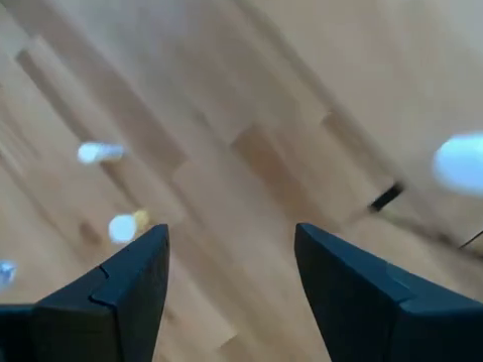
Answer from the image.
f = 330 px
Sliding the white blob straight sideways out of the frame, which way is the longer trip, right or left? -> Left
In a per-half count of items, which half's total, right or left, does the white blob not add to? -> Left
